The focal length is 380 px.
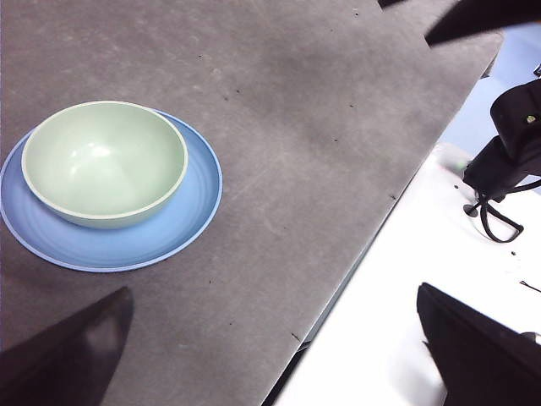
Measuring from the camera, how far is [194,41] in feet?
1.84

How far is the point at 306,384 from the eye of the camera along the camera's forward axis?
0.33 meters

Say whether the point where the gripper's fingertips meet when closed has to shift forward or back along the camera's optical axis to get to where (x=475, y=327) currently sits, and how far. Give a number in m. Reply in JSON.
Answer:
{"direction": "back", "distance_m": 0.033}

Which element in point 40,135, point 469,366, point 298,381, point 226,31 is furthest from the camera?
point 226,31

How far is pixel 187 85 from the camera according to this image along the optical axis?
505 millimetres

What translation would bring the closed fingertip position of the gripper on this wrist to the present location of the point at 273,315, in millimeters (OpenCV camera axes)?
(-4, 75, 233)

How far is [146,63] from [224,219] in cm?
25.6

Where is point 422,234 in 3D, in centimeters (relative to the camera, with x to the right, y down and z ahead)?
(17.1, 3.7, 45.2)

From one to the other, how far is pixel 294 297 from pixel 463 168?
0.32 meters

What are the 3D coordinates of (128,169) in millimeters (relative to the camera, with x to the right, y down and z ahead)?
(-159, -36, 413)

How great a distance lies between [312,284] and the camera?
1.258 ft

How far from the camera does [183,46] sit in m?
0.55

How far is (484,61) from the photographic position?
0.73 m

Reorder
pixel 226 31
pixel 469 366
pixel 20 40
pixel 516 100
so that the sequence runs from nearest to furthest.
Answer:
pixel 469 366 → pixel 516 100 → pixel 20 40 → pixel 226 31

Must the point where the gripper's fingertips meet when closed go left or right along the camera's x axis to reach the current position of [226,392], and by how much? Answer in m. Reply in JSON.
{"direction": "left", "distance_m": 0.042}

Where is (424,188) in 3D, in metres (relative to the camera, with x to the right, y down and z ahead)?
(0.190, -0.020, 0.496)

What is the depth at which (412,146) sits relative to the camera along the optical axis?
1.767ft

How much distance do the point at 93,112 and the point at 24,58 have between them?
0.549 feet

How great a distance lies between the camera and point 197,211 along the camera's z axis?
1.295ft

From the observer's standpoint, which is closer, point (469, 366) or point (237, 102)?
point (469, 366)

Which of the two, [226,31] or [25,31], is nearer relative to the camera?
[25,31]

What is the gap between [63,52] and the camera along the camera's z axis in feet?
1.60

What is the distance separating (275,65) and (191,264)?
0.34 meters

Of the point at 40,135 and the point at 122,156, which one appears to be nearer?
the point at 40,135

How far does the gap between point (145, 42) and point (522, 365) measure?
0.57 metres

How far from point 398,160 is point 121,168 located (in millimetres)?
346

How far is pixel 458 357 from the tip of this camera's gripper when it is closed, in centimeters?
5.3
